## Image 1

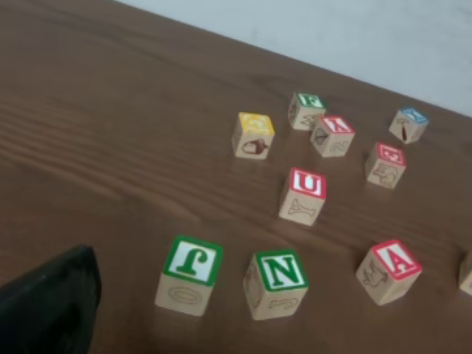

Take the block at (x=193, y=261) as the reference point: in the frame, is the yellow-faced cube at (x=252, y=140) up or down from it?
up
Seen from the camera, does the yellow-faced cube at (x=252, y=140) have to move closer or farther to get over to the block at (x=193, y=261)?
closer
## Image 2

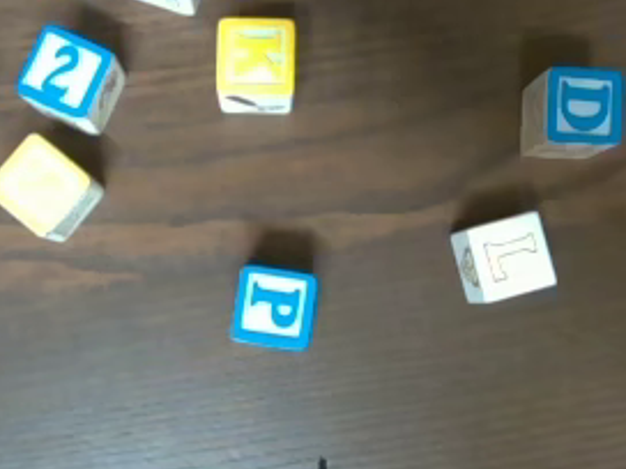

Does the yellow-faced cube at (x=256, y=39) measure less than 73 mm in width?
yes
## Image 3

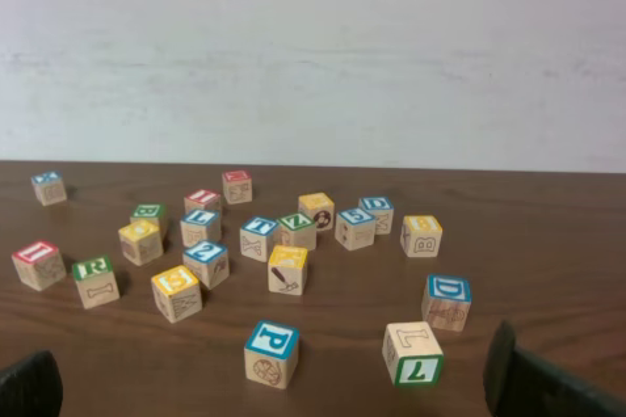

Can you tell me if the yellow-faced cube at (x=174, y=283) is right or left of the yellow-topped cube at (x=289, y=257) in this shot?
left
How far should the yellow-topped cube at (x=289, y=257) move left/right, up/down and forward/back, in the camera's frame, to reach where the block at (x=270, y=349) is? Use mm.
left by 16 mm; down by 56 mm; back by 86 mm
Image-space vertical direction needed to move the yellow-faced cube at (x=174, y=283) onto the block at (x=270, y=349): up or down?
down
